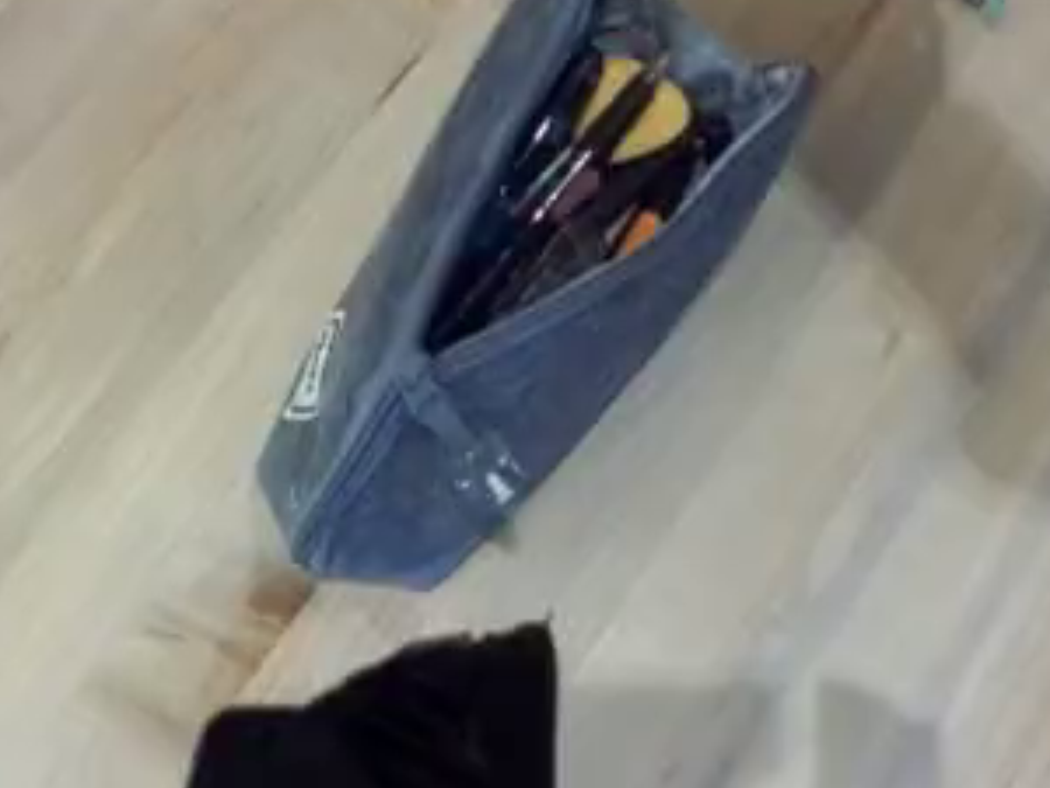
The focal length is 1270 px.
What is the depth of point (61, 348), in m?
0.458
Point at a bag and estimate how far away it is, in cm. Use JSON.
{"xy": [418, 443], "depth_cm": 37.6}
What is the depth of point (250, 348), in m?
0.462
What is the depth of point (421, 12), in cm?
48.9
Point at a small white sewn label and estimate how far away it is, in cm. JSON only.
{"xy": [302, 408], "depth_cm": 41.5}
